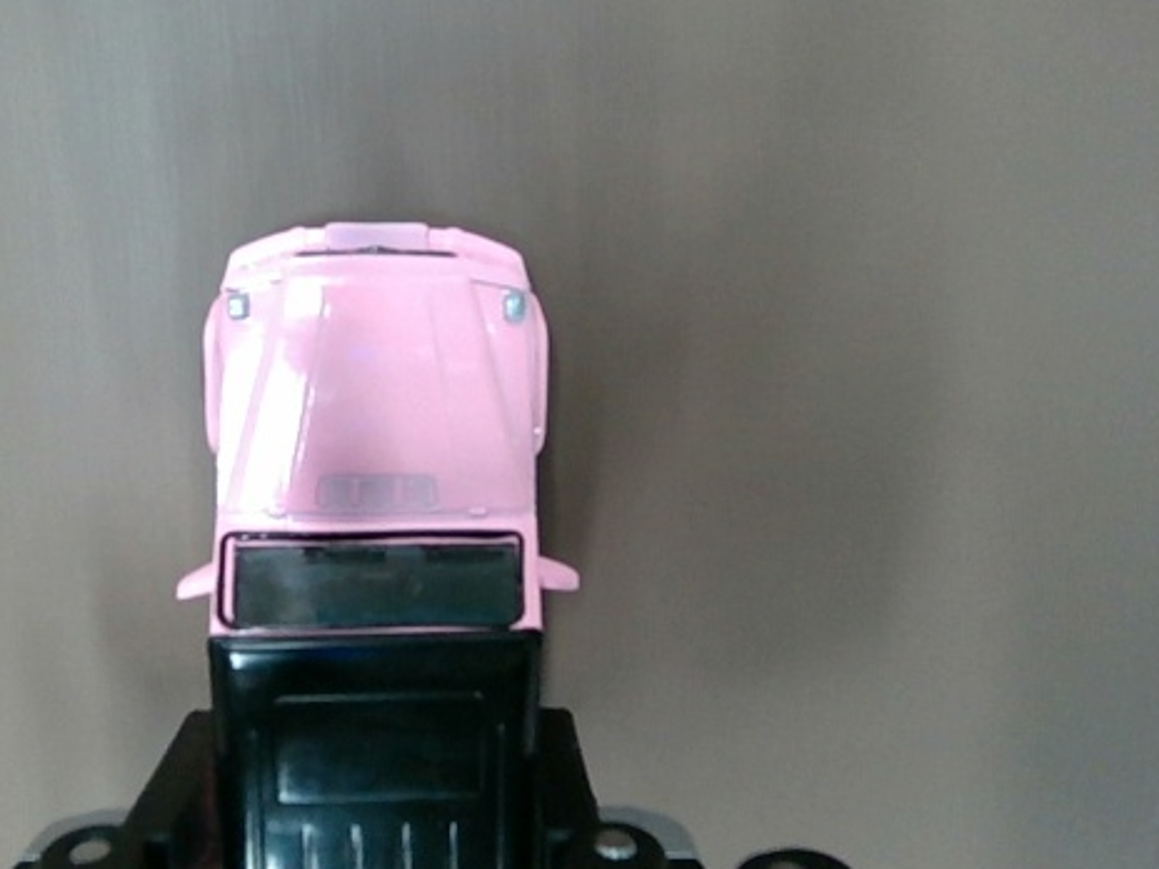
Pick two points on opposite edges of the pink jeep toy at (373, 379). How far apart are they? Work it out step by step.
Real size ~ 5.7 cm
Endpoints: (370, 225), (378, 629)
Size in pixels = sqrt((378 - 370)**2 + (629 - 225)**2) = 404 px
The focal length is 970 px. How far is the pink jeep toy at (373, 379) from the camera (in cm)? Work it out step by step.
Distance = focal length * real size / size in pixels = 970 * 5.7 / 404 = 13.7 cm
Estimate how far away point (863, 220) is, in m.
0.161
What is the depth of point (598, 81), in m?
0.155
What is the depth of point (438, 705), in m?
0.124
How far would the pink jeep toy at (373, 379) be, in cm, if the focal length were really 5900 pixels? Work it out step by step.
Distance = focal length * real size / size in pixels = 5900 * 5.7 / 404 = 83.2 cm
